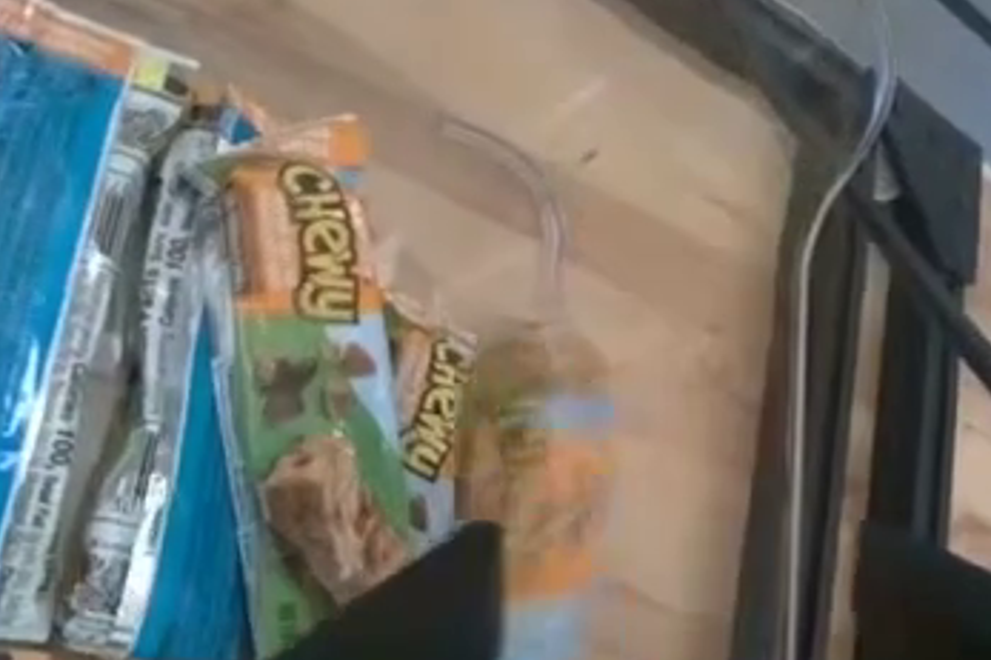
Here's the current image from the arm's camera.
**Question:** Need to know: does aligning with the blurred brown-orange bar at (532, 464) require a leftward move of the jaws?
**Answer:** yes

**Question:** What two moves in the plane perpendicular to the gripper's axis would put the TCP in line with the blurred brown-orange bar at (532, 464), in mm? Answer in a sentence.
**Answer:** It's 26 mm to the left and 40 mm down in the gripper's frame.

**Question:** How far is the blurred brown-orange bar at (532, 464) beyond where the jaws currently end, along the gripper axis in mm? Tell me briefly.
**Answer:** Still 114 mm.

